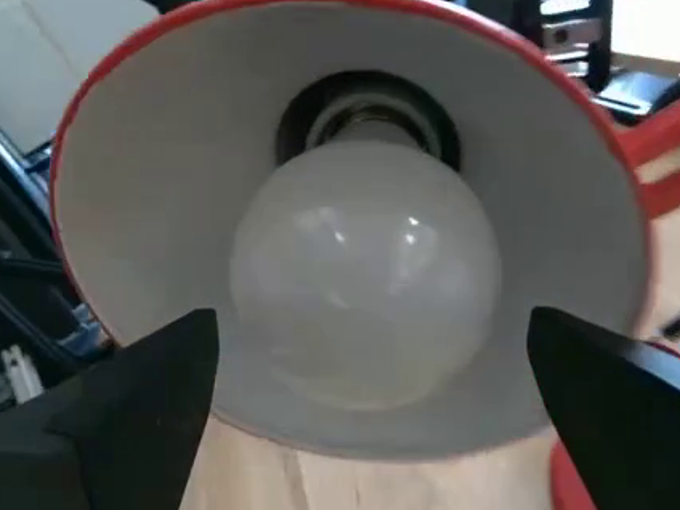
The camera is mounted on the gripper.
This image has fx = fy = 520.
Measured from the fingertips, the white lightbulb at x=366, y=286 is 0.5 in away.
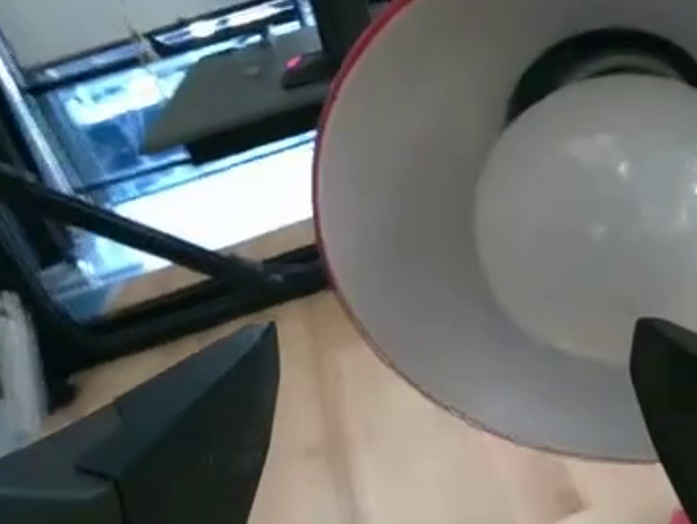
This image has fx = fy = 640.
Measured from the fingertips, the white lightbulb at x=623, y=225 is 1.6 in away.
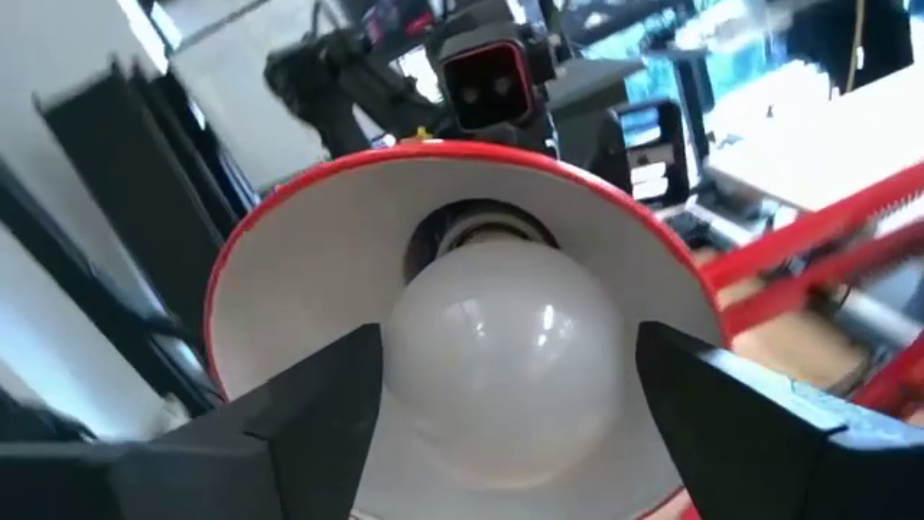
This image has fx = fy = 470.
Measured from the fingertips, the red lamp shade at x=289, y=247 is 2.4 in away.
